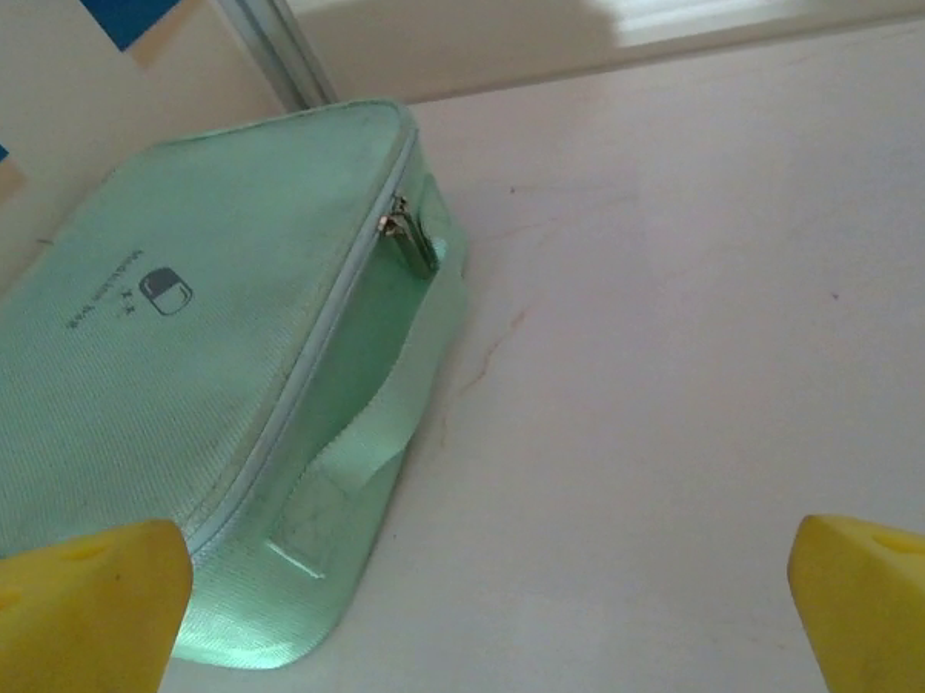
**Question:** Estimate the distance between the camera and the flat mint-green zip box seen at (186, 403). Use centimeters.
**Answer:** Roughly 21.0 centimetres.

**Question:** How far sideways must you move the gripper to be aligned with the flat mint-green zip box, in centimeters?
**Answer:** 10.4 centimetres left.

